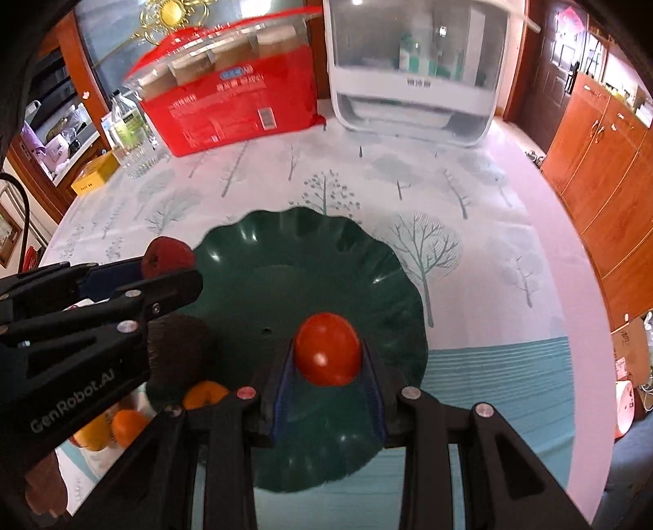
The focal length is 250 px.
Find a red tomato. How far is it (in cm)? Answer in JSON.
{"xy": [327, 345], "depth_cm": 10.6}
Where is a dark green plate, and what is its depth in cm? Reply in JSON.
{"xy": [273, 269], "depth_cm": 22.4}
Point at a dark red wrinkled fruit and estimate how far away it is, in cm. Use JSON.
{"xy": [166, 255], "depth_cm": 11.1}
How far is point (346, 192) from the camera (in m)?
0.28
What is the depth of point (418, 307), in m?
0.18
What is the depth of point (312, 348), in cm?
10.7
